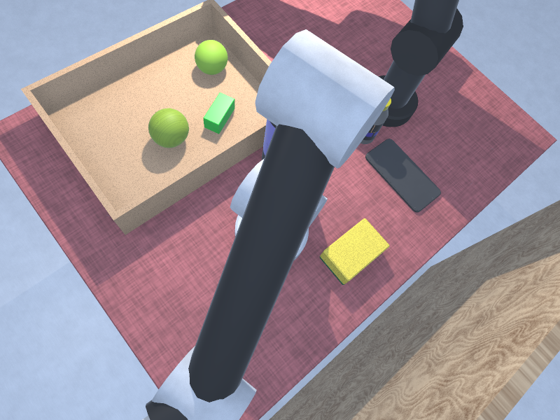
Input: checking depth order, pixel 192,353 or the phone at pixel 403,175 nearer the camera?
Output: pixel 192,353
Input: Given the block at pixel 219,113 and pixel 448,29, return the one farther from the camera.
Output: the block at pixel 219,113
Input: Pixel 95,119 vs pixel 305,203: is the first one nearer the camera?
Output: no
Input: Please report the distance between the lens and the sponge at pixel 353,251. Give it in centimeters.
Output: approximately 69.4 cm
